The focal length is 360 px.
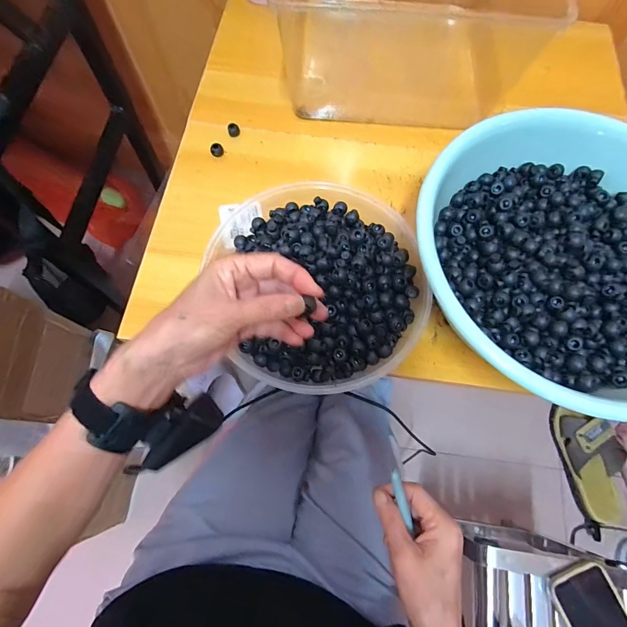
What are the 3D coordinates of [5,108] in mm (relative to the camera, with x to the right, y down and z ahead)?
(-410, -274, 474)

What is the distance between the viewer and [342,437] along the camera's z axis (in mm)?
510

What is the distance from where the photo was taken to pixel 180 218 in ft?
1.36

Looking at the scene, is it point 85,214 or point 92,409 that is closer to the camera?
point 92,409

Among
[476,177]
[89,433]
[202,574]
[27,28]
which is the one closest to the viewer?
[89,433]

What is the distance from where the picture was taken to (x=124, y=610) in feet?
1.09

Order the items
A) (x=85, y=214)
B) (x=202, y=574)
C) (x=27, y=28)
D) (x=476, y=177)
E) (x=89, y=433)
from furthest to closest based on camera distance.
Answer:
(x=85, y=214), (x=27, y=28), (x=476, y=177), (x=202, y=574), (x=89, y=433)

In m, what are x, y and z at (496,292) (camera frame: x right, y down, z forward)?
(0.176, -0.020, 0.341)

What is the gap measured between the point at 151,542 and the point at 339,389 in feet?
0.92

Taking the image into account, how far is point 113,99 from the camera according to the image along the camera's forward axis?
0.72 metres

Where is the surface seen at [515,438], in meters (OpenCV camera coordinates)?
(0.480, 0.298, 0.848)

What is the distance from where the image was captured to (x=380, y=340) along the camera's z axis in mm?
359

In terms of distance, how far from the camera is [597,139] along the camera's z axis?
1.214 feet

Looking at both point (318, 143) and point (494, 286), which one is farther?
point (318, 143)

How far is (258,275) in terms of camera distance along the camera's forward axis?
26.3 centimetres

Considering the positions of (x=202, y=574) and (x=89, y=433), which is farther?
(x=202, y=574)

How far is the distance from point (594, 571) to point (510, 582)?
112 mm

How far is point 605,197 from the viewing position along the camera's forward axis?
382mm

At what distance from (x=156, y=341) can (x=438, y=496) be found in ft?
2.60

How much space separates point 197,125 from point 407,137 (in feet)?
0.91

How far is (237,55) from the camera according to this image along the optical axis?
21.35 inches

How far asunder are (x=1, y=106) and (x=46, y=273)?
0.25m

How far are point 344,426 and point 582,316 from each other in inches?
12.65
